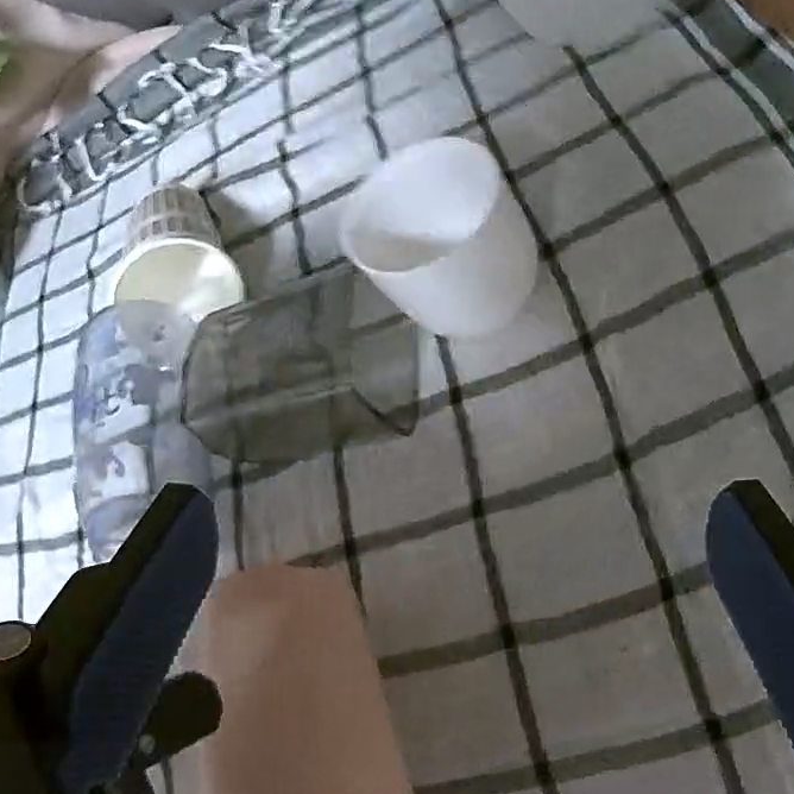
What would you say the width of the white cup at (439,231) is? (in centimetres) Reply in plain English.
About 8.2cm across.

between the checked cloth at (769,289) and the paper cup at (307,783) which is further from camera
Reply in plain English.
The farther one is the checked cloth.

